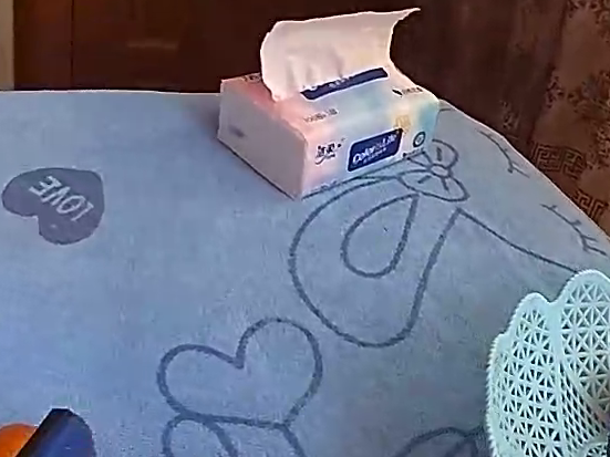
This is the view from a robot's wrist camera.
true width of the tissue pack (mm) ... 134
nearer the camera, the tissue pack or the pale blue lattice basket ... pale blue lattice basket
